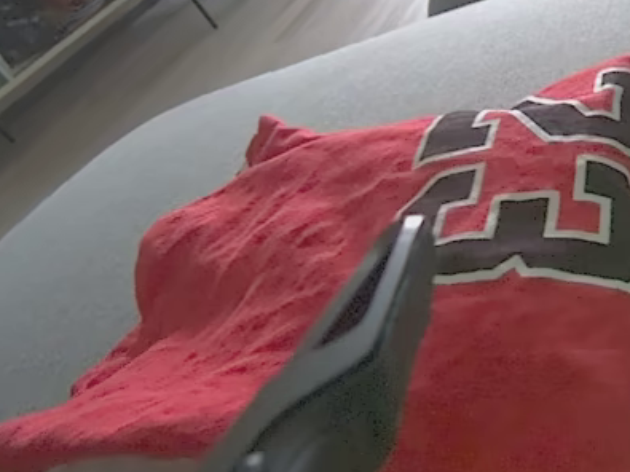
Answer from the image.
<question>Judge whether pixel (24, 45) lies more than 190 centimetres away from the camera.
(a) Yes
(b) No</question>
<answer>a</answer>
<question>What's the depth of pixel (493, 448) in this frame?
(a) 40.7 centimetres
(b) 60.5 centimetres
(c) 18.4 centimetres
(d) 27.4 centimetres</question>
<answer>c</answer>
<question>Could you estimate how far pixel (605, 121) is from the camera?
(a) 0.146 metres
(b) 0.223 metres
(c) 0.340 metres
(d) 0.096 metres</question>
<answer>b</answer>
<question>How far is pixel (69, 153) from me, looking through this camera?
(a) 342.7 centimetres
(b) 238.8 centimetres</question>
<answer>b</answer>
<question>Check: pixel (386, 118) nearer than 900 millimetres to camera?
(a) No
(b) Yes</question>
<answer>b</answer>
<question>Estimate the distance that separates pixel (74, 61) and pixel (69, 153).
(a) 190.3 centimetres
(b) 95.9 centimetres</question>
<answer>b</answer>
